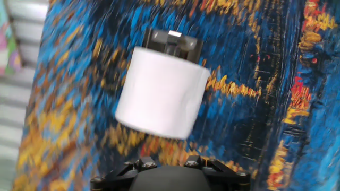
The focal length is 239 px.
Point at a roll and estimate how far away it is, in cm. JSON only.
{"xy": [163, 92], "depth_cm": 31.7}
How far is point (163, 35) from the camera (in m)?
0.420
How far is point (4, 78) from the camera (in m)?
0.445
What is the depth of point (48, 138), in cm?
44.6
